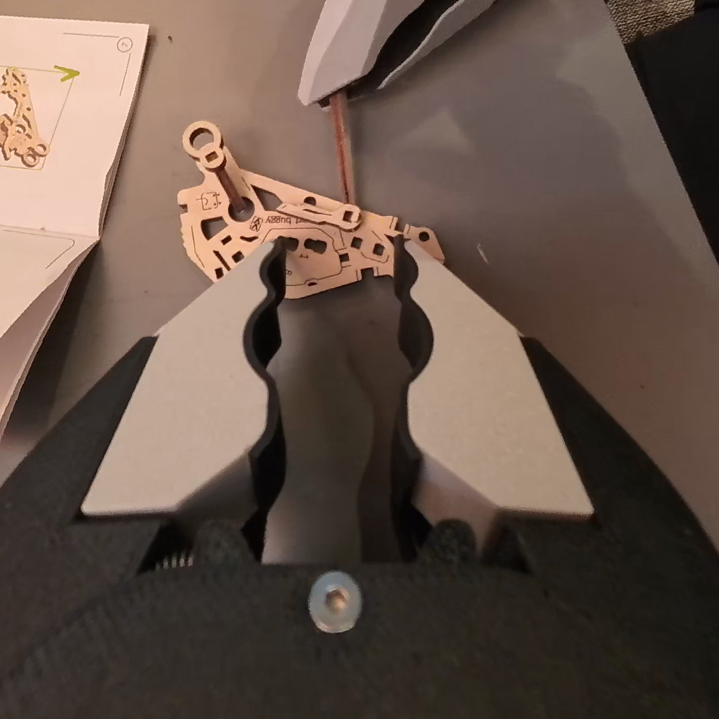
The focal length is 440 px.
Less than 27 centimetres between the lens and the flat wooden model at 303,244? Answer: yes
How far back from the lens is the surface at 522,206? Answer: 15.2 centimetres
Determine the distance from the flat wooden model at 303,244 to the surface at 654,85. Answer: 16.2 centimetres
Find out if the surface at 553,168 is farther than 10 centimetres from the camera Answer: yes
